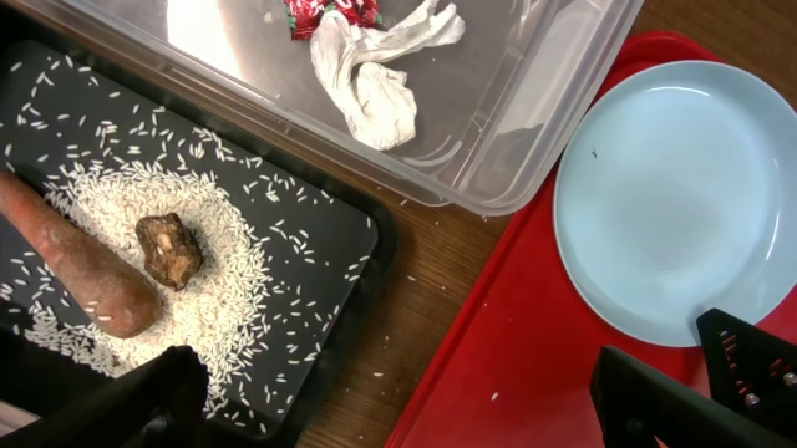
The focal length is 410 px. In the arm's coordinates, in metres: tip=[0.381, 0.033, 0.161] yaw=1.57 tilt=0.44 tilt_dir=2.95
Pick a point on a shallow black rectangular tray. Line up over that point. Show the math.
Shallow black rectangular tray: at (361, 230)
Spot straight below the gripper: (374, 271)
Gap right in the image: about -0.009 m
Gap up in the image: about 0.026 m
Image right, in the arm's axes = (cos(yaw), sin(yaw)) = (cos(1.57), sin(1.57)) = (0.001, 1.000)
Image up, in the arm's axes = (-sin(yaw), cos(yaw)) = (-1.000, 0.001)
Move = gap right * image right + gap up * image up = -0.009 * (0.001, 1.000) + 0.026 * (-1.000, 0.001) = (-0.026, -0.009) m
Goal = tip + move = (0.381, 0.033) + (-0.026, -0.009) = (0.355, 0.024) m
Distance to move = sqrt((-0.026)^2 + (-0.009)^2) = 0.028 m
Lined up before moving (within 0.02 m)? 0.028 >= 0.02, so no
